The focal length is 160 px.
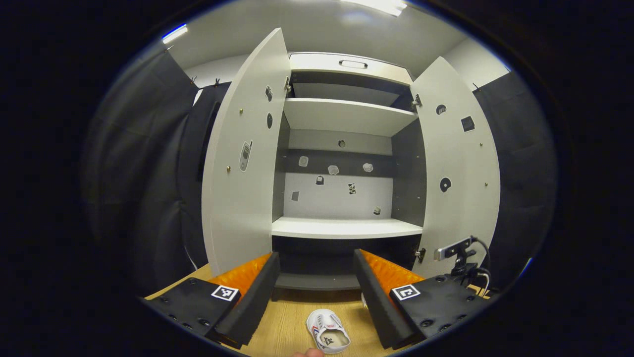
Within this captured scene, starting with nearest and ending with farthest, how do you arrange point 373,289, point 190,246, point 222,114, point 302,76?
point 373,289 < point 222,114 < point 302,76 < point 190,246

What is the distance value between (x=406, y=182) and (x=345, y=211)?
1.011 ft

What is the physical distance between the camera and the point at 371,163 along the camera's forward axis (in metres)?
0.70

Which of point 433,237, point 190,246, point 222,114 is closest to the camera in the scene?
point 222,114

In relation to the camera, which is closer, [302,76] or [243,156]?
[243,156]

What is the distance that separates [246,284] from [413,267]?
54.5cm

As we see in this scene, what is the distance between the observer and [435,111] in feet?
1.08

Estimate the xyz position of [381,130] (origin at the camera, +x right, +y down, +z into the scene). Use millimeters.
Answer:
(289, -252, 624)

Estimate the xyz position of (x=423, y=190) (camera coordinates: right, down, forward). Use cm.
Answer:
(35.5, 3.8, 43.7)

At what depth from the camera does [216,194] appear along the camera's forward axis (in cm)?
16.2

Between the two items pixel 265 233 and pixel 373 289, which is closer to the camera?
pixel 373 289

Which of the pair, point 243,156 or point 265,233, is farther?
point 265,233

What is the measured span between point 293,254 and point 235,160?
1.841 ft

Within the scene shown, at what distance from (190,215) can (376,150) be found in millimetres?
1128

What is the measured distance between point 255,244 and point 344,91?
0.72 m

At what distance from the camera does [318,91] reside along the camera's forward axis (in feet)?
2.01

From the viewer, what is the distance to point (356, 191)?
70.0cm

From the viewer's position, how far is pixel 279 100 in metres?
0.39

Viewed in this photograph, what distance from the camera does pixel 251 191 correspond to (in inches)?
10.83

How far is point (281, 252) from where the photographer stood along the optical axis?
2.026ft

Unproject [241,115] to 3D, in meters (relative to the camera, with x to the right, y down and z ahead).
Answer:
(-0.112, -0.112, 0.202)

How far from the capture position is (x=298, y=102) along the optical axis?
1.505ft

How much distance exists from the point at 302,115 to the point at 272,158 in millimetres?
282
